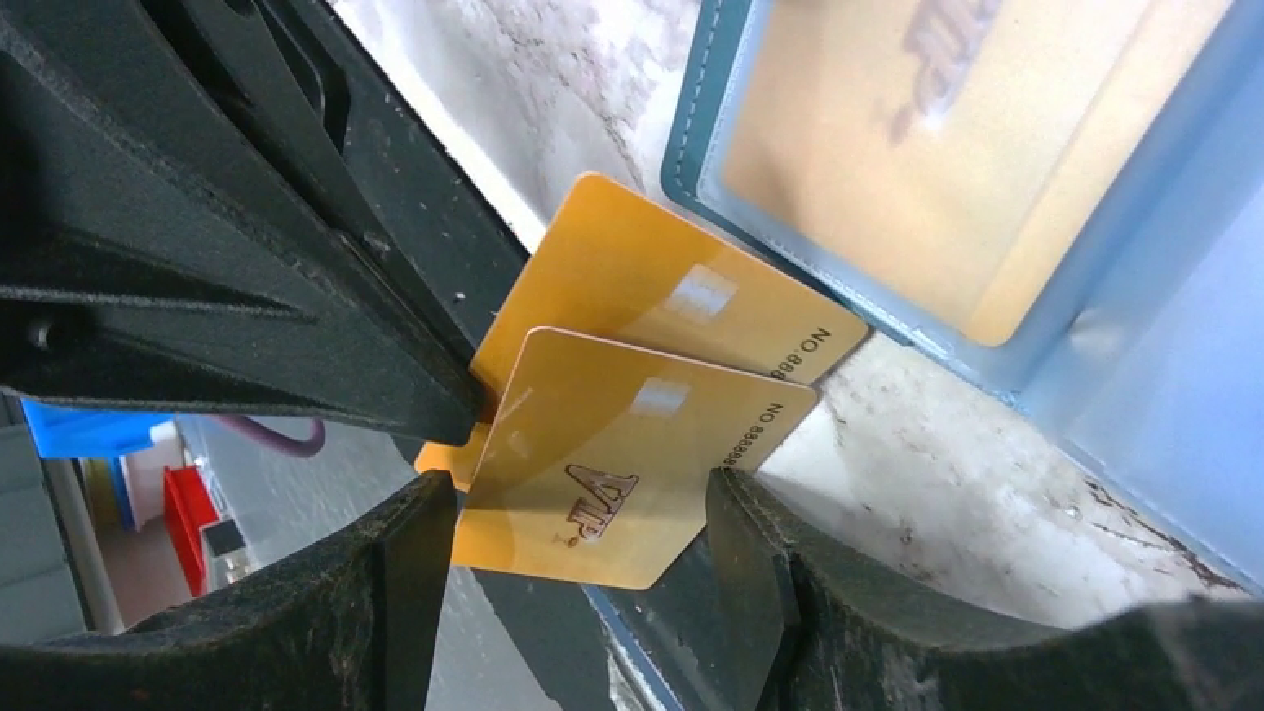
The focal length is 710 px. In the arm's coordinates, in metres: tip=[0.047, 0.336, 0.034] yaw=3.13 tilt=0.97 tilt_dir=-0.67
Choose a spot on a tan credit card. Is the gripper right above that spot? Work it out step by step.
Tan credit card: pixel (627, 416)
Spot straight below the gripper: (582, 483)
Error right in the picture ≈ 0.017 m
Error up in the picture ≈ 0.020 m
Picture right, in the arm's axes = (cos(yaw), sin(yaw)) = (cos(3.13), sin(3.13)) = (-1.000, 0.012)
Picture up, in the arm's axes = (-sin(yaw), cos(yaw)) = (-0.012, -1.000)
Move = error right · picture right + error up · picture up = 0.017 · (-1.000, 0.012) + 0.020 · (-0.012, -1.000) = (-0.017, -0.020) m
Target = tip + move = (0.047, 0.336) + (-0.017, -0.020) = (0.030, 0.316) m
Length of the move = √((-0.017)² + (-0.020)²) = 0.026 m
Lined up (within 0.02 m)? 0.026 ≥ 0.02, so no
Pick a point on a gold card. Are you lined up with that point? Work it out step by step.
Gold card: pixel (943, 123)
Spot straight below the gripper: (582, 483)
Error right in the picture ≈ 0.060 m
Error up in the picture ≈ 0.070 m
Picture right, in the arm's axes = (cos(yaw), sin(yaw)) = (cos(3.13), sin(3.13)) = (-1.000, 0.012)
Picture up, in the arm's axes = (-sin(yaw), cos(yaw)) = (-0.012, -1.000)
Move = error right · picture right + error up · picture up = 0.060 · (-1.000, 0.012) + 0.070 · (-0.012, -1.000) = (-0.061, -0.069) m
Target = tip + move = (0.047, 0.336) + (-0.061, -0.069) = (-0.014, 0.267) m
Length of the move = √((-0.061)² + (-0.069)²) = 0.092 m
Lined up (within 0.02 m)? 0.092 ≥ 0.02, so no
